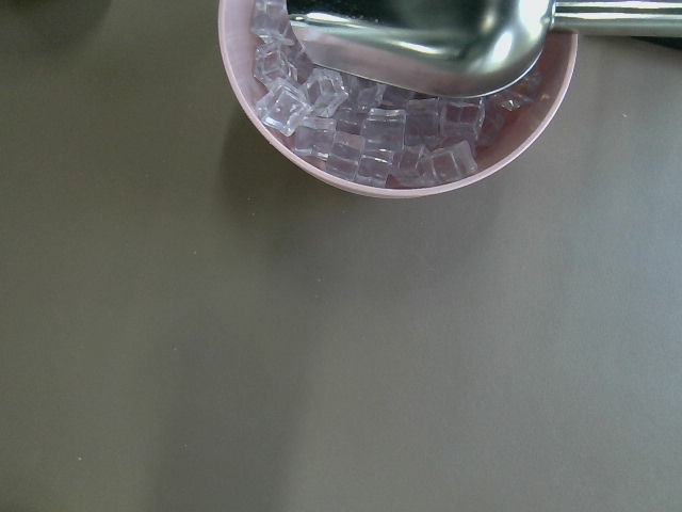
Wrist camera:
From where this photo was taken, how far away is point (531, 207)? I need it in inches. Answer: approx. 14.2 inches
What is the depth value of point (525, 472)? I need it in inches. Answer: approx. 13.3 inches
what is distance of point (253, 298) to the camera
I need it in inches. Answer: approx. 13.7 inches
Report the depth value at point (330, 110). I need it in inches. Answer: approx. 12.0 inches
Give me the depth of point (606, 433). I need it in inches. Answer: approx. 13.4 inches
